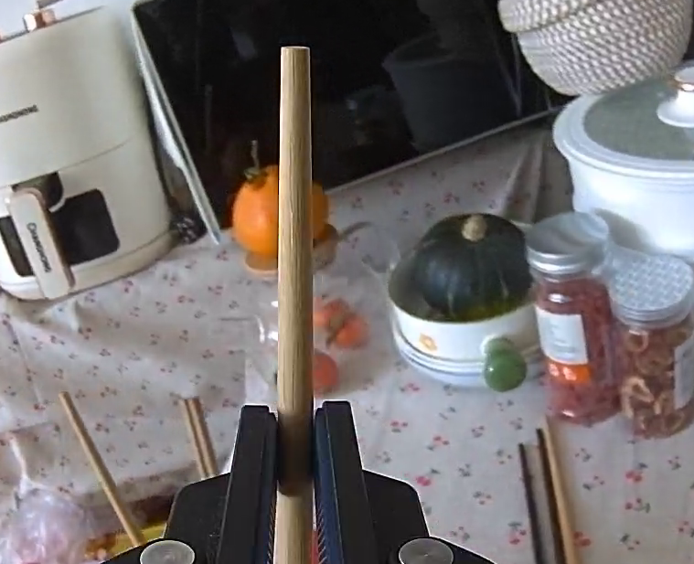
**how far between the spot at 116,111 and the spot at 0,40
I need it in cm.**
roughly 15.4 centimetres

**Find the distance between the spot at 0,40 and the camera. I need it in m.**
Maybe 0.620 metres.

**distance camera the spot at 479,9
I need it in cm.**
It's about 64.1 centimetres away.

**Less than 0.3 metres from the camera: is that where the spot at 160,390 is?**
No

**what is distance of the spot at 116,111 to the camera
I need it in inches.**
I'd say 26.9 inches.

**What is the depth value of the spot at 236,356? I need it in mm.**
It's 766 millimetres away.

